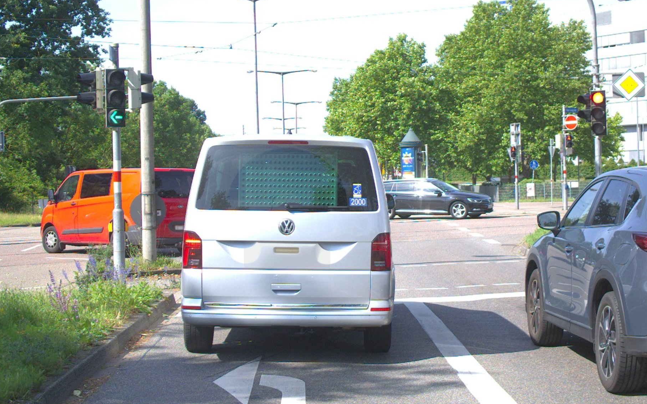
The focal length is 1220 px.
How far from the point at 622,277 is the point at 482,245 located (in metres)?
19.7

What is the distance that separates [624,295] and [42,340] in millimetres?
4667

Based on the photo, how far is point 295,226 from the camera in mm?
9643

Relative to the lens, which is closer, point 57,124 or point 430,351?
point 430,351

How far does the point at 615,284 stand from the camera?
353 inches

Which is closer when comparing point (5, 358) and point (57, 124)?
point (5, 358)

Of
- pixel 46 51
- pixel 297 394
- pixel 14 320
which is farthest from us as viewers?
pixel 46 51

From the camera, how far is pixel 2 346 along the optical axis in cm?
960

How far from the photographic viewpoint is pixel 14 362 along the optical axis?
8442 mm

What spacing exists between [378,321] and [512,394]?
1.40m

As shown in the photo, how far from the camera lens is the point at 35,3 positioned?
71636 millimetres

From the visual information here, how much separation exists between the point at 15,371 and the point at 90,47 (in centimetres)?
6442

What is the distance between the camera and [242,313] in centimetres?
988

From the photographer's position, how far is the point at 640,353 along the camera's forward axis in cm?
822

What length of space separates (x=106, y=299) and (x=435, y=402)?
5.42 meters

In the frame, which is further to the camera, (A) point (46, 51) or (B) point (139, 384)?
(A) point (46, 51)

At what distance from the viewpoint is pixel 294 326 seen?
387 inches

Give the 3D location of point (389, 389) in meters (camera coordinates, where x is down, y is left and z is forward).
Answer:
(1.40, -0.49, 9.15)

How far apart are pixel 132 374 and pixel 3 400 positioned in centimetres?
242

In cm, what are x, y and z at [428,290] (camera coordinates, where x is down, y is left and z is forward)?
(126, -150, 1738)

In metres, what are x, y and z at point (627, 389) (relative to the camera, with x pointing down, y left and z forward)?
(1.30, -2.13, 8.54)

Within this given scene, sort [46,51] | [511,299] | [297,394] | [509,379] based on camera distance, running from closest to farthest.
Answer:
[297,394] → [509,379] → [511,299] → [46,51]

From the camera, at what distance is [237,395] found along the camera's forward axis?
28.9 ft
